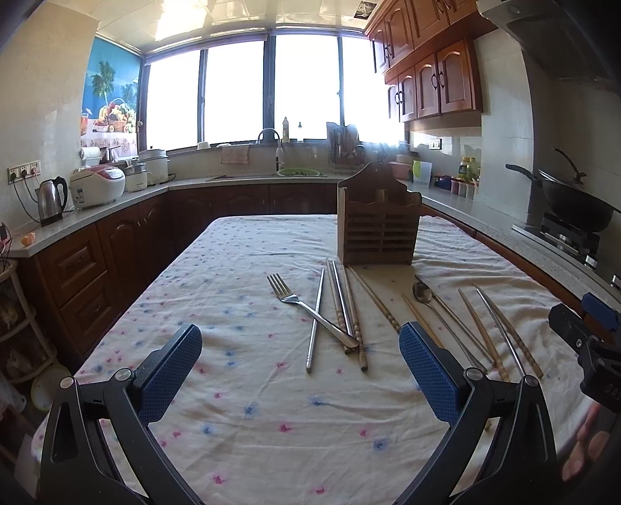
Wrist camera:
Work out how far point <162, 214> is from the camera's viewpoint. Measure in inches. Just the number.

53.1

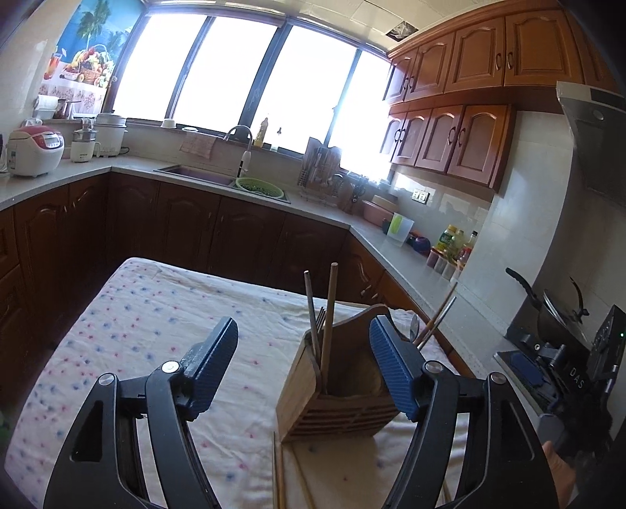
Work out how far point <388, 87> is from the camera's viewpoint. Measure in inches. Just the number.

56.9

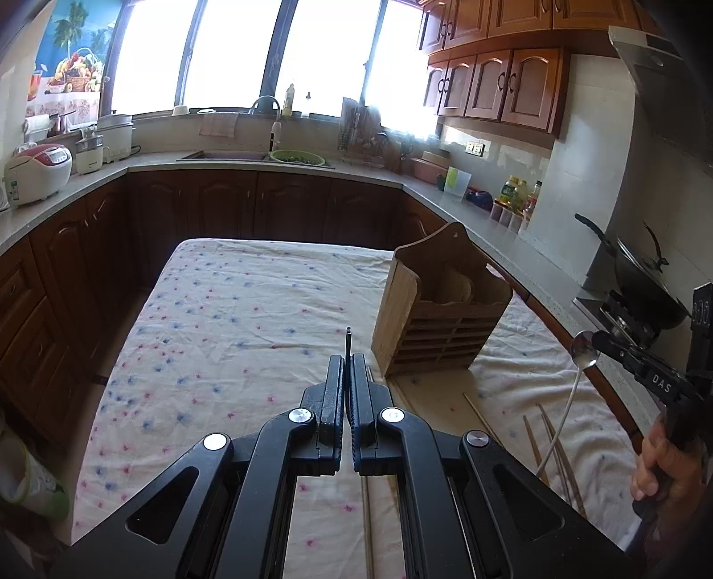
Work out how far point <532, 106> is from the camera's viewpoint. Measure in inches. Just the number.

28.1

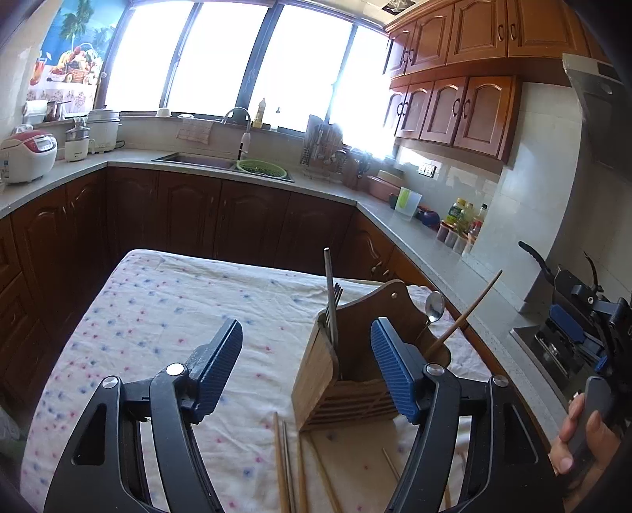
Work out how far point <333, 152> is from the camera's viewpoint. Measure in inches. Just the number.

57.2

